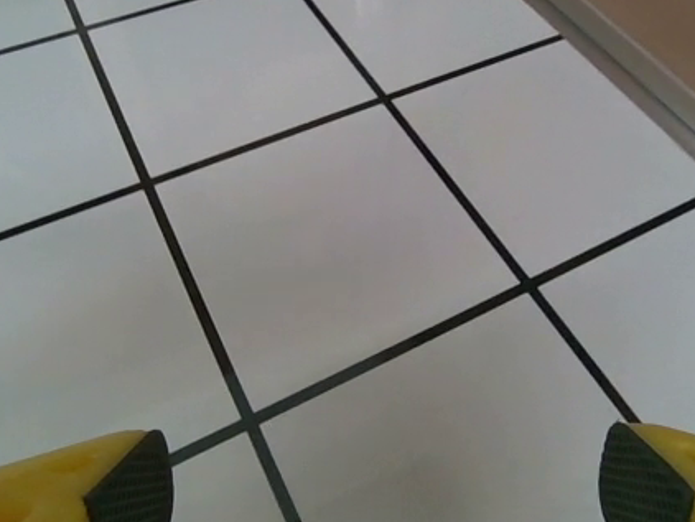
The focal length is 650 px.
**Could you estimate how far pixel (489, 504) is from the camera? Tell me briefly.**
Estimated at 7.1 inches.

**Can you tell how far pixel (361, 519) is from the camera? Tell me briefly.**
7.0 inches.

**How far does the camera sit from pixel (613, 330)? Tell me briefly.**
Approximately 8.3 inches.

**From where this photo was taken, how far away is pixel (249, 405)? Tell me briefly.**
7.7 inches, roughly.

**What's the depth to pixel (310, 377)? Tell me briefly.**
Somewhere near 7.9 inches.

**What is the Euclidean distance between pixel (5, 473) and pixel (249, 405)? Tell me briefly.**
About 4.7 inches.

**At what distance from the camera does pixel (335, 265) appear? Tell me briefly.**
Approximately 8.8 inches.

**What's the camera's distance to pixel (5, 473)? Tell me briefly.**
3.1 inches from the camera.

